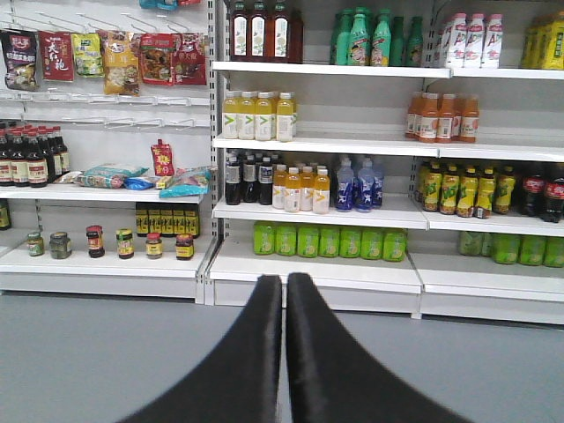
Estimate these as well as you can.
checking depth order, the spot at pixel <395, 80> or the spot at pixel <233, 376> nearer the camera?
spot at pixel <233, 376>
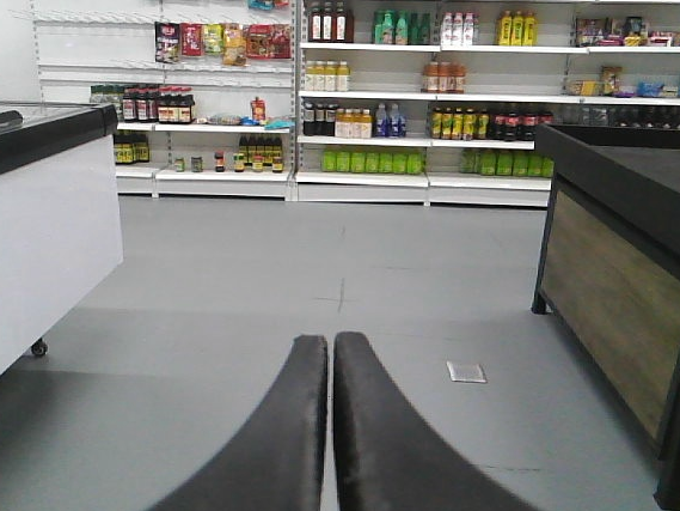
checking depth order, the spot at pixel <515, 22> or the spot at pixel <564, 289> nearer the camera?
spot at pixel <564, 289>
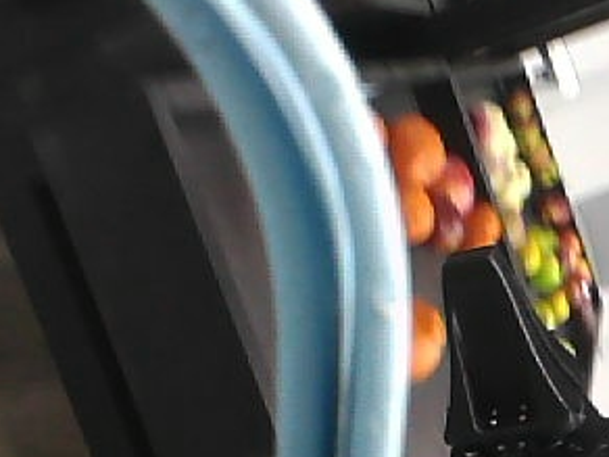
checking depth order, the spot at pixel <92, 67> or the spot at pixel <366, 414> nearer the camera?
spot at pixel <366, 414>
